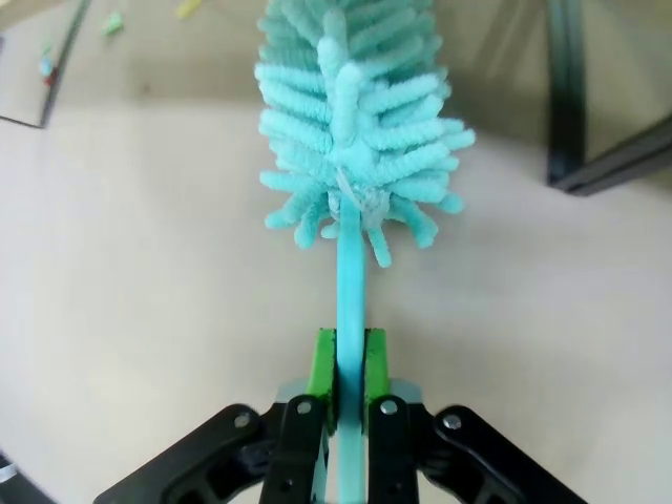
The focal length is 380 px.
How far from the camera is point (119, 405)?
24.8cm

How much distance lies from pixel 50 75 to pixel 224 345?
31.6 centimetres

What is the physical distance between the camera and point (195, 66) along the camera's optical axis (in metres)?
0.223

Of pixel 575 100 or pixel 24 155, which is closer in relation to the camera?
pixel 575 100

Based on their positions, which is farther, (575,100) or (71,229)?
(71,229)

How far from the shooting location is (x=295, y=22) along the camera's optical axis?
0.383 feet

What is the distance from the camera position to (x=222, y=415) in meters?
0.095

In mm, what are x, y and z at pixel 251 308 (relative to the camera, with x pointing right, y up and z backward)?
(-50, -29, -218)

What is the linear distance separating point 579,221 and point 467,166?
0.070m

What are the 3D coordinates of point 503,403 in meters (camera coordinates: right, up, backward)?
(0.094, -0.081, -0.188)

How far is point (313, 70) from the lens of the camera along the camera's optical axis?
11.9cm

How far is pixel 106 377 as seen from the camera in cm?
24.9

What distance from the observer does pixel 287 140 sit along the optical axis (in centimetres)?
12.4

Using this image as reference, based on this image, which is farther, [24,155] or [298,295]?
[24,155]

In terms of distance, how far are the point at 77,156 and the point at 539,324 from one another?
1.143 feet

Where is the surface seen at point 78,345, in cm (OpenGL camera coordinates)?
(-21.2, -7.1, -25.6)

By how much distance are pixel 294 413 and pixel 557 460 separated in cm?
18.6

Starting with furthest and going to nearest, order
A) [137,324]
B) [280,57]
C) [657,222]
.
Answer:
1. [137,324]
2. [657,222]
3. [280,57]

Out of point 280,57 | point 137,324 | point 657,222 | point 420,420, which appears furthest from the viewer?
point 137,324

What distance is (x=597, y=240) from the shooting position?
0.572 feet

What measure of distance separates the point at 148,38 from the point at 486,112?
0.249 meters

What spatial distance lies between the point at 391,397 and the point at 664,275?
0.190m

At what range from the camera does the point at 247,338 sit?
8.65 inches
